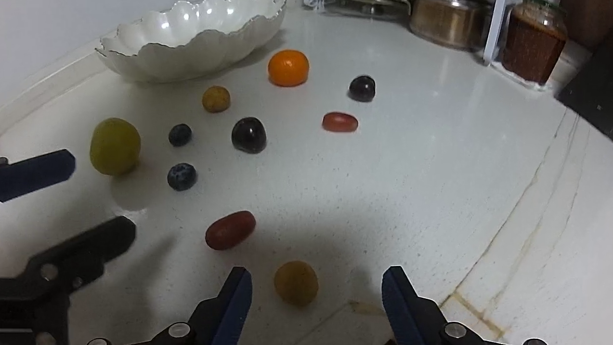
Starting at the middle of the photo, does the path to the white scalloped ceramic bowl seen at column 206, row 33 head away from or towards the right border? away from
Starting from the centre of the picture, which direction leads toward the white scalloped ceramic bowl seen at column 206, row 33, right or left? left
